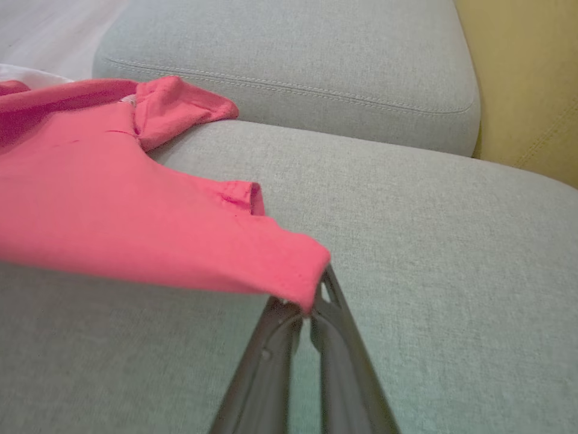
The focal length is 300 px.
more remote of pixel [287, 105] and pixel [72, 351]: Pixel [287, 105]
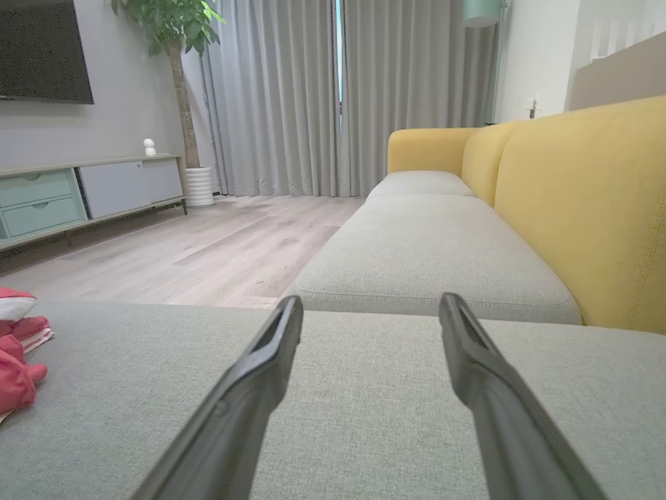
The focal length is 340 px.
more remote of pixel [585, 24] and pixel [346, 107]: Pixel [346, 107]
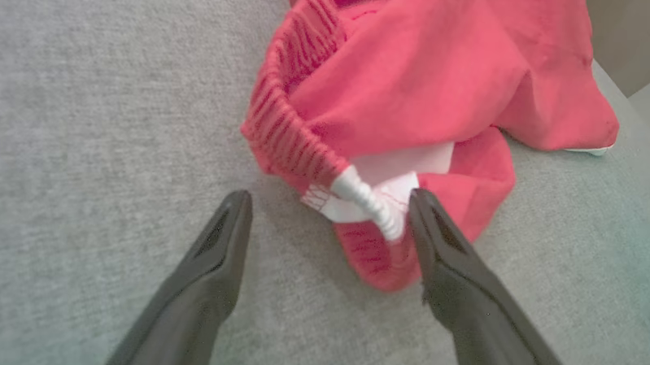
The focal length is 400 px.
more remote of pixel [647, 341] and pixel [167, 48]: Pixel [647, 341]
